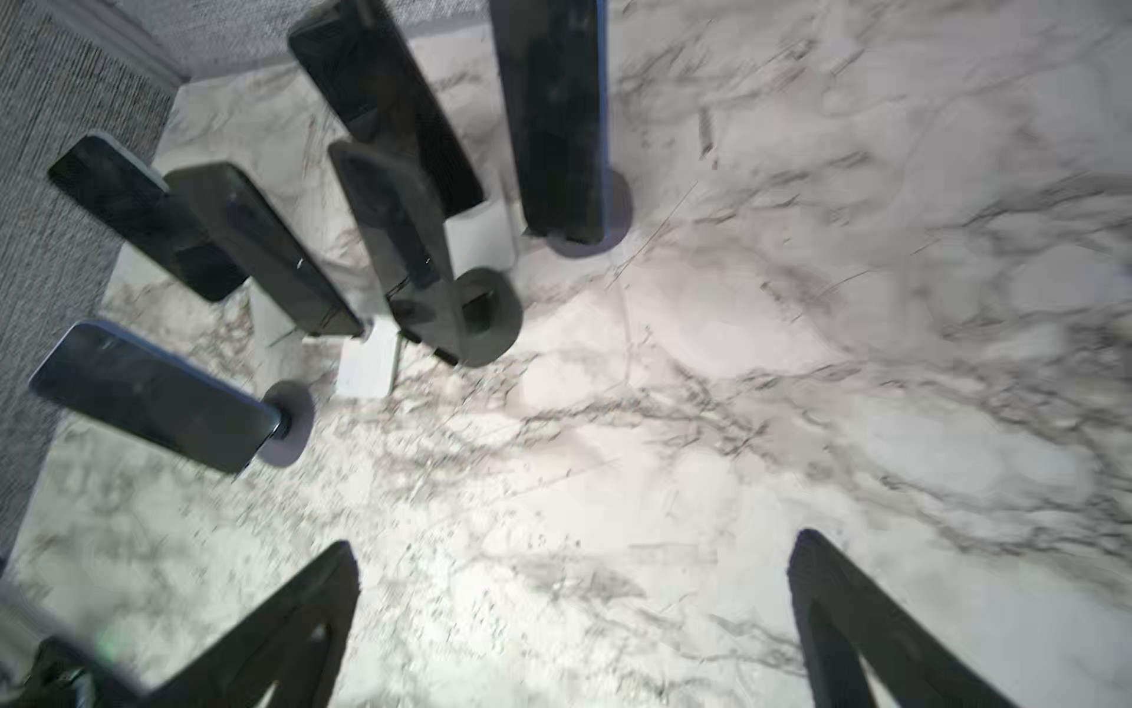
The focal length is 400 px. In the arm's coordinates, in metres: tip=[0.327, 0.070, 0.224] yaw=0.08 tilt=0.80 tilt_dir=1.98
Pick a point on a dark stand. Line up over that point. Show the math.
Dark stand: at (457, 303)
Where the gripper would land: (635, 493)
Offset right in the picture: about -0.094 m
Offset up in the picture: about 0.112 m
Picture right, in the arm's axes = (cos(yaw), sin(yaw)) = (cos(0.08), sin(0.08)) = (0.997, 0.080)
Picture up, in the arm's axes = (-sin(yaw), cos(yaw)) = (-0.080, 0.997)
Move = offset right * picture right + offset up * picture up = -0.094 * (0.997, 0.080) + 0.112 * (-0.080, 0.997) = (-0.103, 0.104) m
New position = tip + move = (0.327, 0.070) + (-0.103, 0.104) = (0.224, 0.174) m
Length of the move = sqrt((-0.103)^2 + 0.104^2) = 0.146 m
Lined up to begin with (within 0.02 m)? 0.146 >= 0.02, so no
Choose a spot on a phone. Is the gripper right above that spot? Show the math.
Phone: at (104, 372)
Where the gripper would land: (635, 493)
Offset right in the picture: about -0.375 m
Offset up in the picture: about 0.081 m
Picture right, in the arm's axes = (cos(yaw), sin(yaw)) = (cos(0.08), sin(0.08)) = (0.997, 0.080)
Picture up, in the arm's axes = (-sin(yaw), cos(yaw)) = (-0.080, 0.997)
Move = offset right * picture right + offset up * picture up = -0.375 * (0.997, 0.080) + 0.081 * (-0.080, 0.997) = (-0.380, 0.051) m
New position = tip + move = (0.327, 0.070) + (-0.380, 0.051) = (-0.053, 0.121) m
Length of the move = sqrt((-0.380)^2 + 0.051^2) = 0.383 m
Lined up (within 0.02 m)? 0.383 >= 0.02, so no
